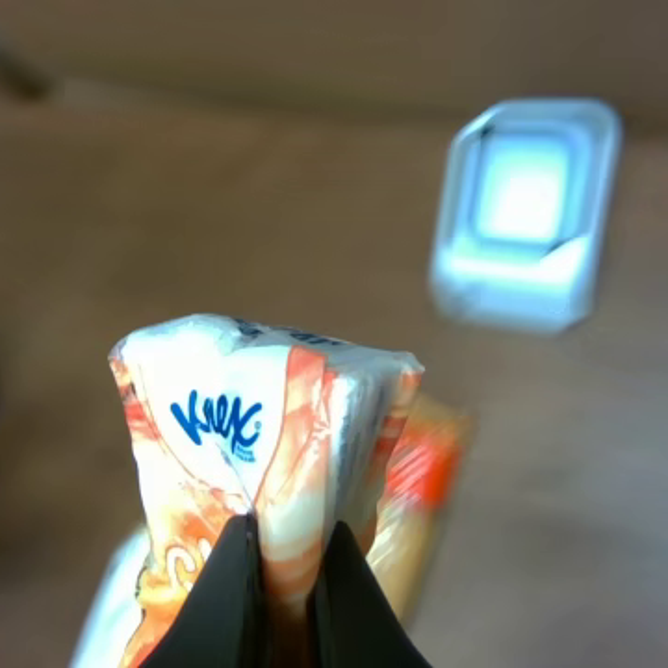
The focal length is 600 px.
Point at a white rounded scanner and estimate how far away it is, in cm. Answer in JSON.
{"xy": [535, 151], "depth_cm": 36.9}
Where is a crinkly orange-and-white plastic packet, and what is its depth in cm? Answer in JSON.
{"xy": [268, 407], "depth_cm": 8.7}
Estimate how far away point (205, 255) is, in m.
0.57
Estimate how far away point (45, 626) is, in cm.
51.1
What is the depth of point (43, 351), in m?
0.63
